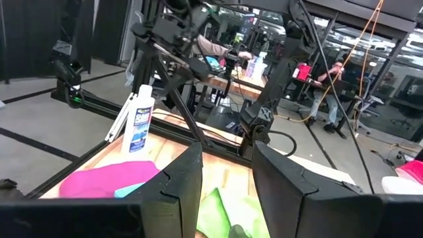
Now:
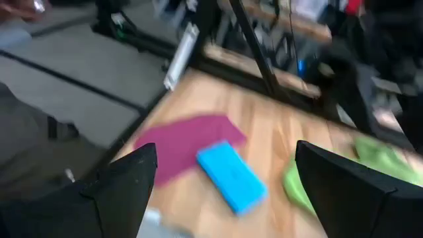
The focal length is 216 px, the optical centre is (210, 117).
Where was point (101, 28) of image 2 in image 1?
[57, 95]
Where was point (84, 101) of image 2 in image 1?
[45, 164]
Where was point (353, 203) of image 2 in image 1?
on the gripper
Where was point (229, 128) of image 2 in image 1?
[153, 172]
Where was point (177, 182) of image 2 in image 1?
hidden
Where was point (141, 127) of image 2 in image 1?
[71, 171]
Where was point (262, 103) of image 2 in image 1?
hidden
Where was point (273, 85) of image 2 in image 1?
[200, 137]
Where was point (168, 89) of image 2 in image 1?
[107, 141]
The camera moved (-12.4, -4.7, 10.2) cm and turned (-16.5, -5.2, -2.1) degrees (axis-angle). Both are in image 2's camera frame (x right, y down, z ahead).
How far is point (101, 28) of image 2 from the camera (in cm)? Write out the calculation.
Match in image 1: (57, 95)
Lens distortion: small
Without the rotation = (57, 95) rotated by (16.5, 5.2, 2.1) degrees = (77, 26)
Shift in x = 77 - 101 = -24 px
Pixels from centre = 77 - 210 = -133 px
Depth = (focal length * move right - pixels from centre * move ahead) / shift = (216 * (-12.4) - (-133) * 10.2) / (-24) = (-2678.4 - (-1356.6)) / (-24) = -1321.8 / (-24) = 55.1 cm
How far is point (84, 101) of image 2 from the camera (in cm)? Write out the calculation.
Match in image 1: (45, 164)
Lens distortion: small
Without the rotation = (45, 164) rotated by (16.5, 5.2, 2.1) degrees = (76, 95)
Shift in x = 76 - 84 = -8 px, too small to triangulate
Estimated depth ~ 151.9 cm
